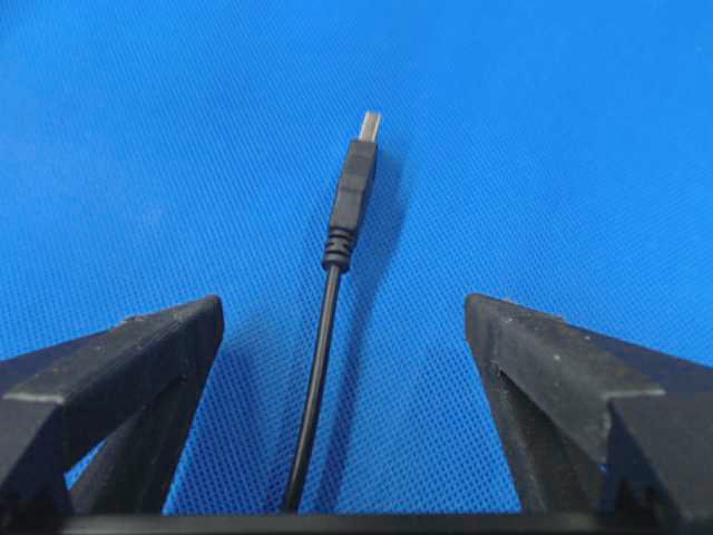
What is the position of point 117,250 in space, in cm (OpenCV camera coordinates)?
(-5.8, -0.7, 17.9)

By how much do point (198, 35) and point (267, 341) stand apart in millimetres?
106

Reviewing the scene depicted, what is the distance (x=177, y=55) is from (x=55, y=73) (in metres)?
0.04

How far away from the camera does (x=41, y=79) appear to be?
0.21 meters

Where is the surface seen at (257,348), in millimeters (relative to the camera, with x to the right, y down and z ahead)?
(-22, 17, 171)

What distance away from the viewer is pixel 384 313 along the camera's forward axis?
0.18 meters

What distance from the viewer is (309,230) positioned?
0.19 meters

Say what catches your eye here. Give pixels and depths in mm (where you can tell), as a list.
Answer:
- wire (318, 369)
- plug (354, 190): 177 mm

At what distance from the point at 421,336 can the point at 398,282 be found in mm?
15

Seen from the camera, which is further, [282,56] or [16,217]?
[282,56]

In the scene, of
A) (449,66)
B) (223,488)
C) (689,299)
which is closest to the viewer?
(223,488)

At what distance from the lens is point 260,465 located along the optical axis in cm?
15.6

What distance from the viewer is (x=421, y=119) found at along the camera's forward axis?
0.20m

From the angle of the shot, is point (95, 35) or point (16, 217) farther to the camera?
point (95, 35)

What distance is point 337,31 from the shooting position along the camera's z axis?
0.22 metres

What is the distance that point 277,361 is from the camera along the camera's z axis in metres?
0.17

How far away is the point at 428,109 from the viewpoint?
208 mm

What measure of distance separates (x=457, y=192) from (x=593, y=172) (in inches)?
1.49
